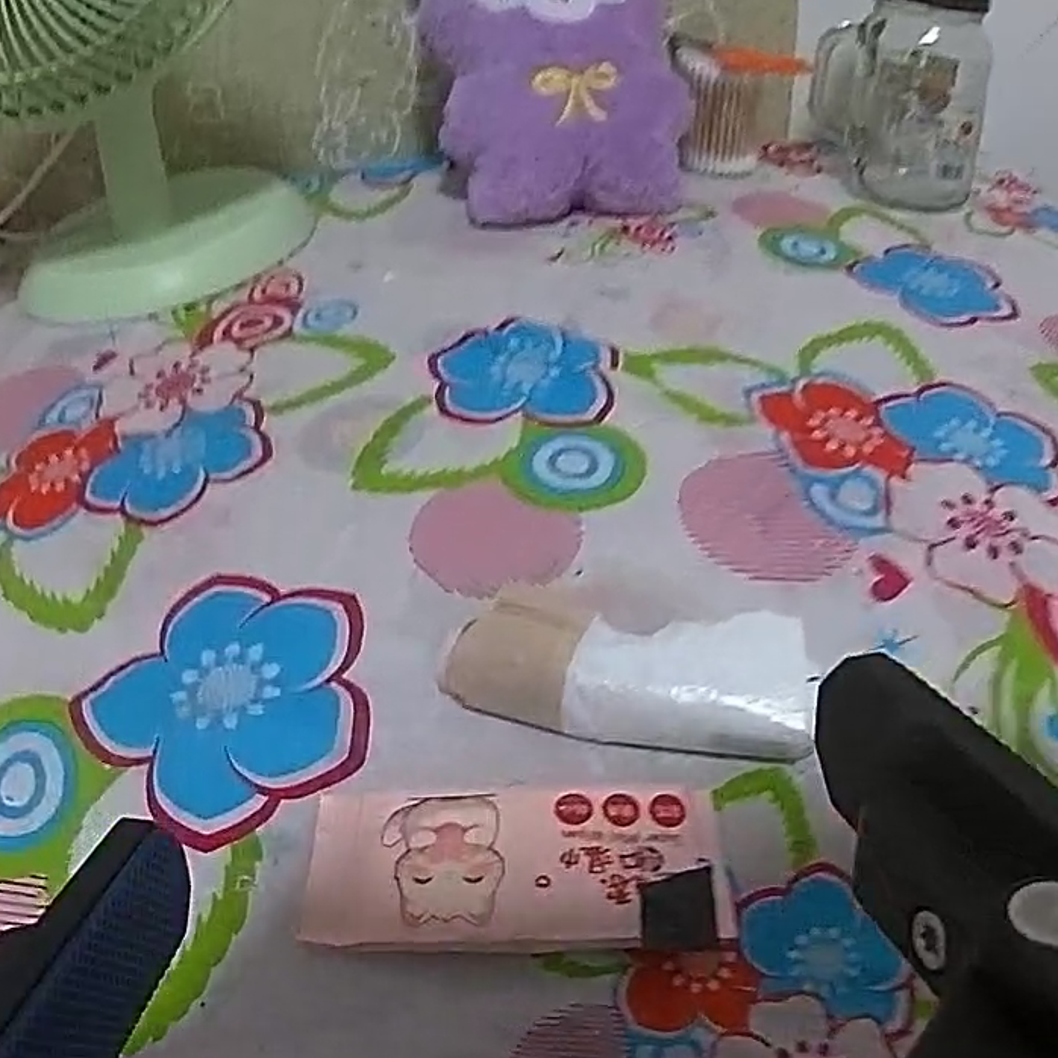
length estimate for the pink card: 3.6 inches
